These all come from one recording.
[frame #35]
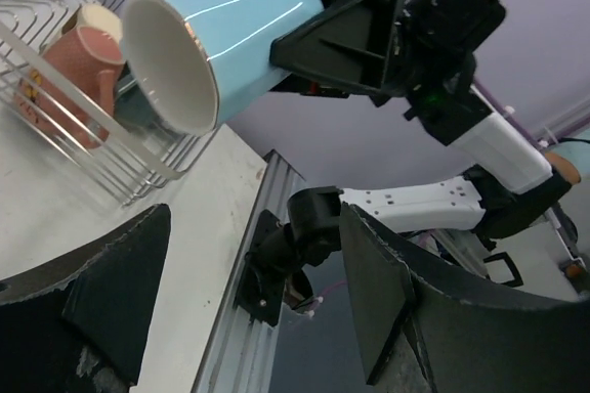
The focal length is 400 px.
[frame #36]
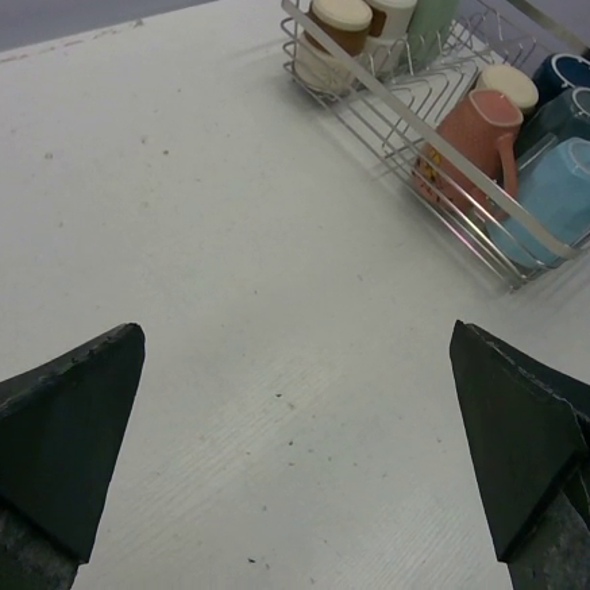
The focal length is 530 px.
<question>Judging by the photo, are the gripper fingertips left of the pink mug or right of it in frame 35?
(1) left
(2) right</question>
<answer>(2) right</answer>
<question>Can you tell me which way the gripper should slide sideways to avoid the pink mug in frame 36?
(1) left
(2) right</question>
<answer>(1) left</answer>
